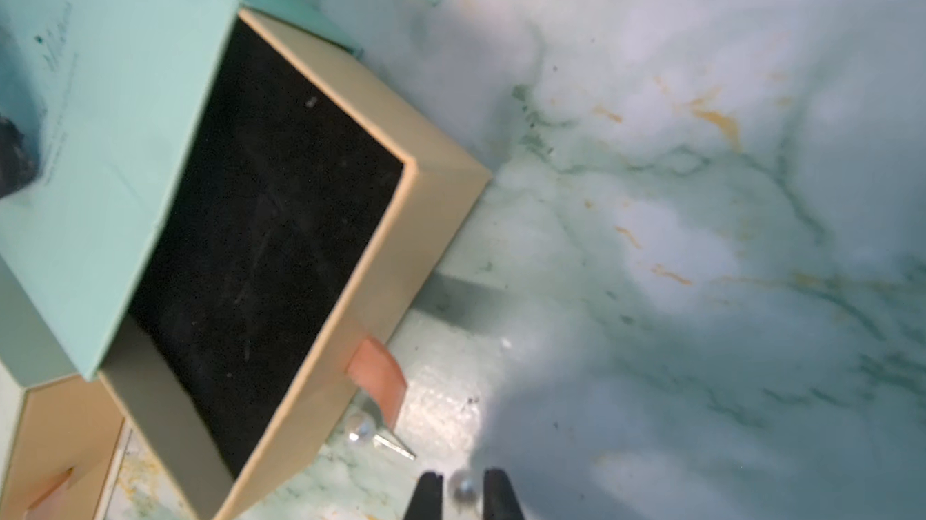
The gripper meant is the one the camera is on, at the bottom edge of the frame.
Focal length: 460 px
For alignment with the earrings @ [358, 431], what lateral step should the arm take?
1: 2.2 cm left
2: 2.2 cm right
1
